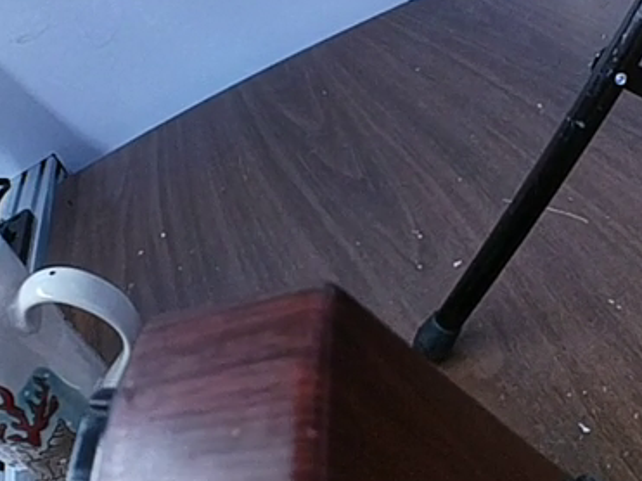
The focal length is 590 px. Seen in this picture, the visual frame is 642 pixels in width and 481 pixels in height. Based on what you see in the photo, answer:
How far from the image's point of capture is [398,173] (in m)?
0.394

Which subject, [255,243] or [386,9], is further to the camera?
[386,9]

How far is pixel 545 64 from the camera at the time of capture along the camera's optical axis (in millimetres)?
424

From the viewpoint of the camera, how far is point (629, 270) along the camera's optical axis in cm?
27.0

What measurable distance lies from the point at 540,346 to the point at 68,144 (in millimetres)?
585

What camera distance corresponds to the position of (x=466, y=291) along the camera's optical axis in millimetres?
250

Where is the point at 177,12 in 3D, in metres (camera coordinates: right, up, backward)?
(-0.162, 0.248, -0.604)

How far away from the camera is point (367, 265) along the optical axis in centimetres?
34.3

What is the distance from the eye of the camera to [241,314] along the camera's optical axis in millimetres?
63

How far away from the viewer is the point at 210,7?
611 millimetres

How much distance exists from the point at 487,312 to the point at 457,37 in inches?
12.31

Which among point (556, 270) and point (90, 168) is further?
point (90, 168)

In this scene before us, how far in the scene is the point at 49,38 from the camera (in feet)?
1.889

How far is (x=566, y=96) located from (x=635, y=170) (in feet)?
0.319

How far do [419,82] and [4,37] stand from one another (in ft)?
1.479

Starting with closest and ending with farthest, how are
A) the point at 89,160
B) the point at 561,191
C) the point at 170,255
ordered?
1. the point at 561,191
2. the point at 170,255
3. the point at 89,160

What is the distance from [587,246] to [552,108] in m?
0.136

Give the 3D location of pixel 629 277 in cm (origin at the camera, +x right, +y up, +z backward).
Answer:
(15.4, -2.1, -26.7)

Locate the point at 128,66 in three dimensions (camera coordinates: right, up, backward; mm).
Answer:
(-220, 192, -622)

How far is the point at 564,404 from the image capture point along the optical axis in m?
0.237

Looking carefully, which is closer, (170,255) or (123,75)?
(170,255)

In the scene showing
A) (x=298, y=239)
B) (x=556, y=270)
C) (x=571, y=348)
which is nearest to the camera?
(x=571, y=348)

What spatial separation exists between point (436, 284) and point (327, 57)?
1.086 feet
